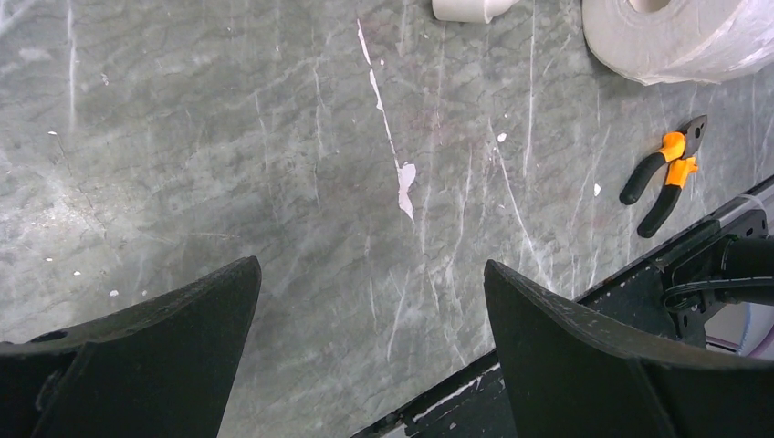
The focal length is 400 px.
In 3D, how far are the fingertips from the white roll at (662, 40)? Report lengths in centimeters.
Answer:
27
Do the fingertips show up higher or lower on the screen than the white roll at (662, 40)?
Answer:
lower
